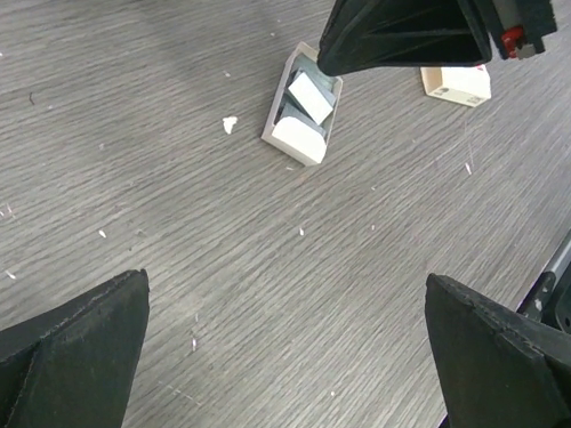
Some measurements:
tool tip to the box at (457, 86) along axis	21 cm
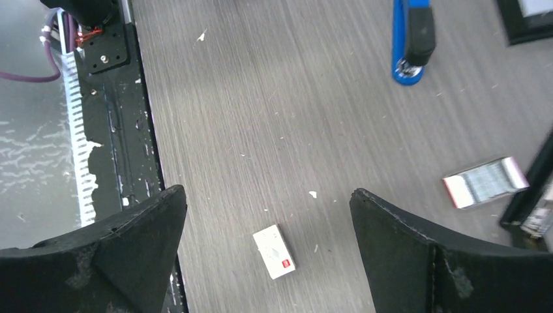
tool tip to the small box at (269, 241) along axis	6 cm
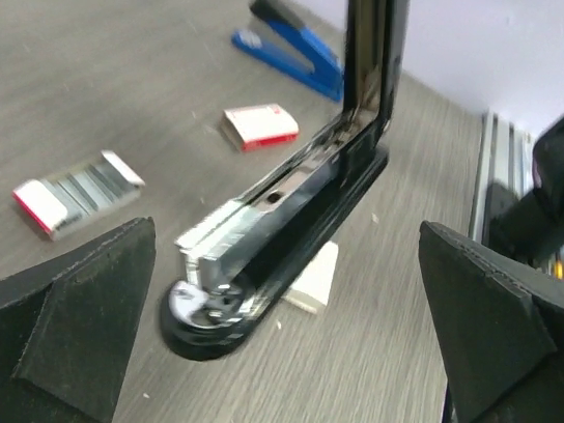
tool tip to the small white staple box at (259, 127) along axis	22 cm
